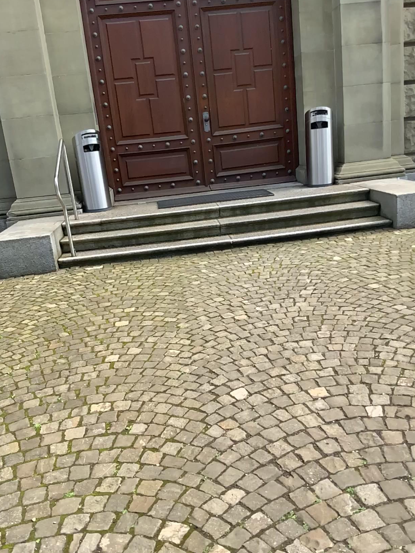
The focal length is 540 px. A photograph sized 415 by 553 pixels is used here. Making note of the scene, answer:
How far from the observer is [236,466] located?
226 cm

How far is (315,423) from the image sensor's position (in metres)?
2.49

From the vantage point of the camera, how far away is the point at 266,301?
13.8 feet

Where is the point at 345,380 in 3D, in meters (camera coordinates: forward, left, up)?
(2.85, -0.74, -0.55)

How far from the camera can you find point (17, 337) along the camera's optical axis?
4069 millimetres

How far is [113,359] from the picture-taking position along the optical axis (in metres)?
3.44

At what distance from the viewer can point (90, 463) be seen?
7.82 feet

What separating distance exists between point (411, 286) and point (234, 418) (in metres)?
2.14

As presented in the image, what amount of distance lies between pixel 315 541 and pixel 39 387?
1.95 meters

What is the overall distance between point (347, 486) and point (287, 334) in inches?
61.4

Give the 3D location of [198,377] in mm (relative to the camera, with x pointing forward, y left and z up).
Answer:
(3087, 49, -583)

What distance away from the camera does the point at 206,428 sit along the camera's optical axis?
256 cm

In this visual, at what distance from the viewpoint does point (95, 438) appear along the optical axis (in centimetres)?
257

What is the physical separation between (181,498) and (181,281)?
3.02 metres

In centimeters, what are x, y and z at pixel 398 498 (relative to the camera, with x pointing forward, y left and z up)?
(195, -70, -82)

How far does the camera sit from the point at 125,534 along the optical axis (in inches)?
76.3

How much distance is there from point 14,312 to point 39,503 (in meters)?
2.78
